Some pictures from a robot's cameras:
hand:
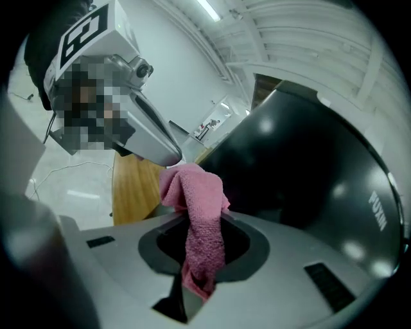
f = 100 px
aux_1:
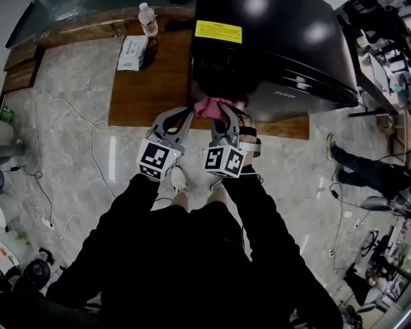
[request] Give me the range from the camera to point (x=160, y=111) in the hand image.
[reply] Somewhere near 2.62 meters.
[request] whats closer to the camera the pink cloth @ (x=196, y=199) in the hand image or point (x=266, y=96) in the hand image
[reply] The pink cloth @ (x=196, y=199) in the hand image.
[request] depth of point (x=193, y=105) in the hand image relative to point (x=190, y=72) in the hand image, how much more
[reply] The gap is 0.76 meters.
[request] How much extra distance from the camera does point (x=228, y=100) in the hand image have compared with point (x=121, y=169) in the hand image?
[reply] 2.96 meters more distance.
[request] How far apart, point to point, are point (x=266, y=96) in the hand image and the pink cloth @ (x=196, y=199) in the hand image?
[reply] Best guess: 2.76 meters.
